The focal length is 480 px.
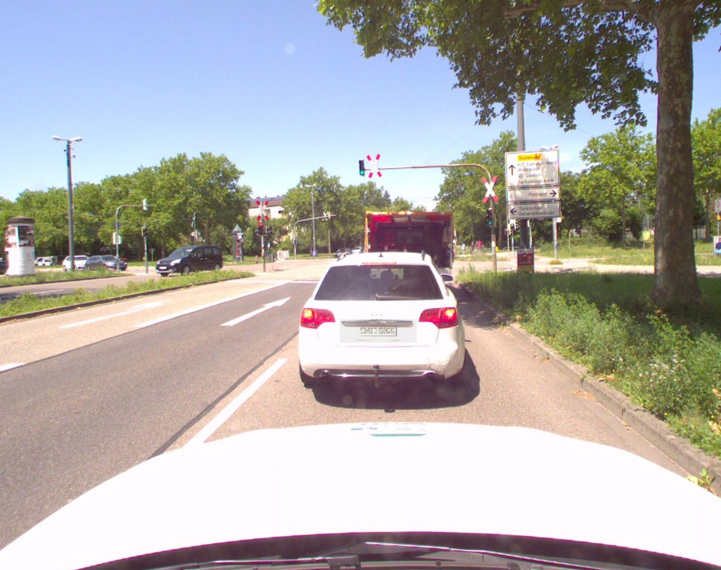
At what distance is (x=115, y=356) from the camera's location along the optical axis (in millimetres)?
7163

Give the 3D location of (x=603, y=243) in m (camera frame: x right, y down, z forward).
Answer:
(30.18, -5.08, 57.15)

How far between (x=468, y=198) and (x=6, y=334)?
56631 mm

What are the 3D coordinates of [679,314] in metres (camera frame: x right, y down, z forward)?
(5.01, 0.45, 7.29)

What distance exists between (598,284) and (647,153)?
43.5 meters

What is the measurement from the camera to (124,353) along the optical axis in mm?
7253

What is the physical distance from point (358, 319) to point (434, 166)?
823 inches

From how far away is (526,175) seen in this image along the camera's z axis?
58.3 feet

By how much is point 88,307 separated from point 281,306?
5569 mm

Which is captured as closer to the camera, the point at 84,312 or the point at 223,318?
the point at 223,318

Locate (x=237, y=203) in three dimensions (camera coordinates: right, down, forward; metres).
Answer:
(-18.40, -12.22, 72.07)

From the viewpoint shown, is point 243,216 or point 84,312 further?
point 243,216

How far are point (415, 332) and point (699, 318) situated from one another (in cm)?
515

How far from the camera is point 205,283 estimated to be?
67.7ft

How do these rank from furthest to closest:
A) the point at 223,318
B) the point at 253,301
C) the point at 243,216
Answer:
1. the point at 243,216
2. the point at 253,301
3. the point at 223,318

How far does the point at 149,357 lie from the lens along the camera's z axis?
6.90m

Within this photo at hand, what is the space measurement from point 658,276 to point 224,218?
72.4m

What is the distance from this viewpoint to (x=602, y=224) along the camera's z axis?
58102 mm

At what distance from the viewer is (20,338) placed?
880 cm

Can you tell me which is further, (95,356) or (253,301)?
(253,301)

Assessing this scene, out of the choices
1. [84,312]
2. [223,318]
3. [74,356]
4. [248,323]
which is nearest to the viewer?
[74,356]

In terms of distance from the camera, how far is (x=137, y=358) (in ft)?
22.7

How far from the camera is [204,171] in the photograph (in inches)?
2653
